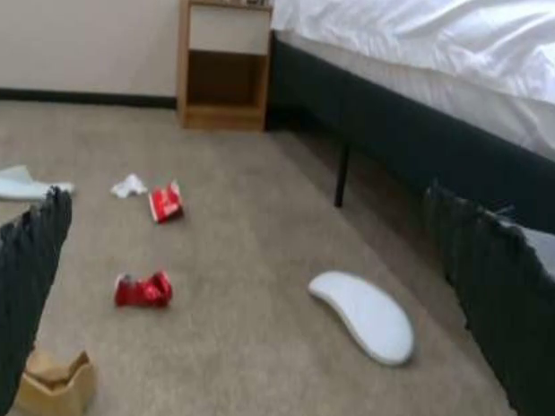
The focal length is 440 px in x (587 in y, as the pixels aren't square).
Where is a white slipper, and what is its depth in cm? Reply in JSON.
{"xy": [377, 321], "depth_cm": 88.6}
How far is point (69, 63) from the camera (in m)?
2.18
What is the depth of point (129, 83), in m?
2.25
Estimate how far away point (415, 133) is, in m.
1.08
